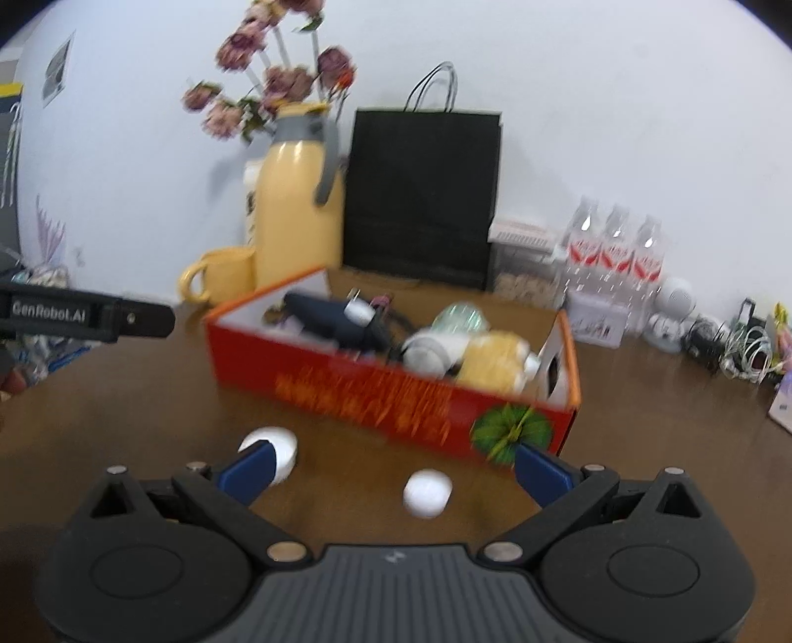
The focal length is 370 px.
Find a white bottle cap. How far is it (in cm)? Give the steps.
Pixel: (427, 489)
Opposite edges: (405, 485), (447, 501)
Size in the image = sqrt((447 - 405)^2 + (501 - 485)^2) = 45 px
Physical size: about 3.0 cm
Depth = focal length * physical size / size in the image = 370 * 3.0 / 45 = 24.7 cm
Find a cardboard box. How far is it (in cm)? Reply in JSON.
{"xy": [444, 416], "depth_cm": 26.2}
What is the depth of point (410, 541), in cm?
20.9
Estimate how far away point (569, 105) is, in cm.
49.1
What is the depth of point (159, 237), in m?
0.913
